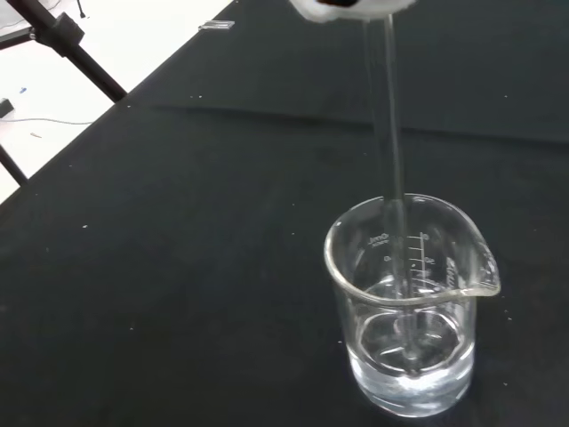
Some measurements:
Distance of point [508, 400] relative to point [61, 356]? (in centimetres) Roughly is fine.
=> About 27 cm.
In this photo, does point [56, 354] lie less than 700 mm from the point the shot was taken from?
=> Yep.
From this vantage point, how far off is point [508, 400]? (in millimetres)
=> About 279 mm.
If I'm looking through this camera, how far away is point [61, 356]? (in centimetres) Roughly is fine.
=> About 35 cm.
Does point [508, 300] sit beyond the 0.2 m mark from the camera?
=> Yep.
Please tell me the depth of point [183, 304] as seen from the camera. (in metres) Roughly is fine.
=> About 0.37 m.
